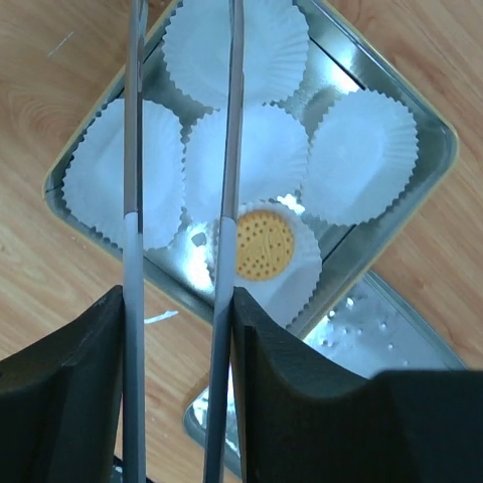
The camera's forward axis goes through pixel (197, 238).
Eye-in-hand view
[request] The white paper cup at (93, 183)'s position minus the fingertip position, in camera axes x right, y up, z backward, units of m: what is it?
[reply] (-0.058, 0.053, -0.115)
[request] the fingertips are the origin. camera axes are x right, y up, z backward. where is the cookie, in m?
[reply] (0.051, 0.023, -0.141)
